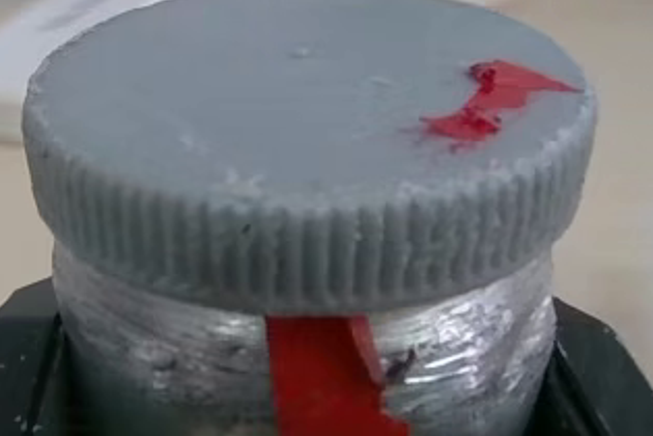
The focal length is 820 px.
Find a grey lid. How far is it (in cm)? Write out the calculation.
Pixel: (231, 148)
Edges: (27, 149), (589, 149)
Size in the image = 589 - 27 = 562 px
Actual size ≈ 4.2 cm
Depth = focal length * actual size / size in the image = 820 * 4.2 / 562 = 6.1 cm
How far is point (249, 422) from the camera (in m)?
0.062
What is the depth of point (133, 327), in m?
0.063
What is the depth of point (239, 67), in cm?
7.2
